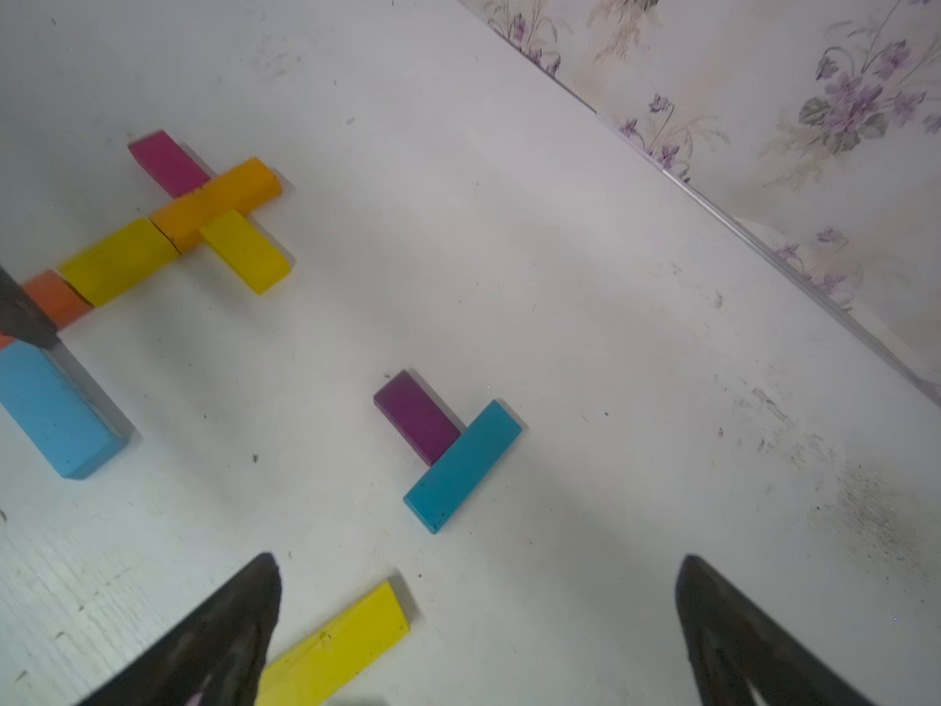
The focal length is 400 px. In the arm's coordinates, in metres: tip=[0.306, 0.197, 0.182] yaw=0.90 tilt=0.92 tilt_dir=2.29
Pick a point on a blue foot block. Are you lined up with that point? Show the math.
Blue foot block: pixel (51, 405)
Spot straight below the gripper: (406, 559)
Error right in the image ≈ -0.211 m
Error up in the image ≈ 0.073 m
Image right, in the arm's axes = (cos(yaw), sin(yaw)) = (cos(0.90), sin(0.90)) = (0.622, 0.783)
Image up, in the arm's axes = (-sin(yaw), cos(yaw)) = (-0.783, 0.622)
Move = error right × image right + error up × image up = -0.211 × (0.622, 0.783) + 0.073 × (-0.783, 0.622) = (-0.188, -0.120) m
Goal = tip + move = (0.306, 0.197) + (-0.188, -0.120) = (0.118, 0.077) m
Length of the move = √((-0.188)² + (-0.120)²) = 0.223 m
Lined up (within 0.02 m)? 0.223 ≥ 0.02, so no
